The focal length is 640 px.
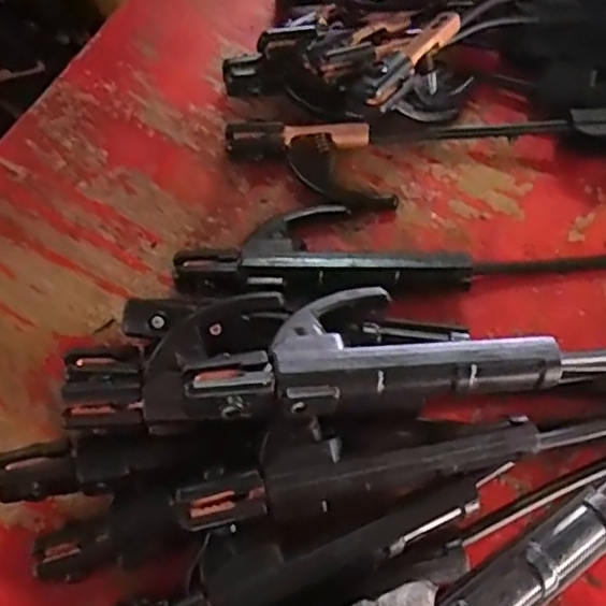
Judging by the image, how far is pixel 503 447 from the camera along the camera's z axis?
13.99 inches

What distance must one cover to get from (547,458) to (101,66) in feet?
1.390

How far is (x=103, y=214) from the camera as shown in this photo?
0.451 meters

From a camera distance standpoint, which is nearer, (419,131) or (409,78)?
(409,78)

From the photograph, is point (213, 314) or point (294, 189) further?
point (294, 189)

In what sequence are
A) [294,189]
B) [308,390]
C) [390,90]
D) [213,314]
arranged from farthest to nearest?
[294,189] > [390,90] > [213,314] > [308,390]

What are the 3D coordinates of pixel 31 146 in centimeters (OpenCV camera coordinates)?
(-19.2, -11.0, 45.5)

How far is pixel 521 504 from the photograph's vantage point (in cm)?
38.5

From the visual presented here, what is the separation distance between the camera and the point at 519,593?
1.038 ft

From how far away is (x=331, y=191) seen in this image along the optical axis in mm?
471

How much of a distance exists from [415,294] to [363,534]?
0.533 feet

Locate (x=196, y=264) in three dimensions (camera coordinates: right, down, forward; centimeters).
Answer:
(-6.9, -2.5, 41.7)

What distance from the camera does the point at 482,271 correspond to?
43.7cm

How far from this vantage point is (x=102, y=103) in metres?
0.480

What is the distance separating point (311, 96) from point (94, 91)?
0.163 meters

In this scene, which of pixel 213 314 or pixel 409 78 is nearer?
pixel 213 314

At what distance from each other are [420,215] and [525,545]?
0.236m

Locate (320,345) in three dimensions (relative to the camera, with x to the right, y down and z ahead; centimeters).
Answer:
(0.9, 2.2, 33.0)

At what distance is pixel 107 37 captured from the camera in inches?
19.59

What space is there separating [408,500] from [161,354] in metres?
0.157

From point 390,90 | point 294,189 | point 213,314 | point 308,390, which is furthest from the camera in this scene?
point 294,189

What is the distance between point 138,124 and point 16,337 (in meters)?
0.179

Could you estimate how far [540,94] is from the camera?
499 mm
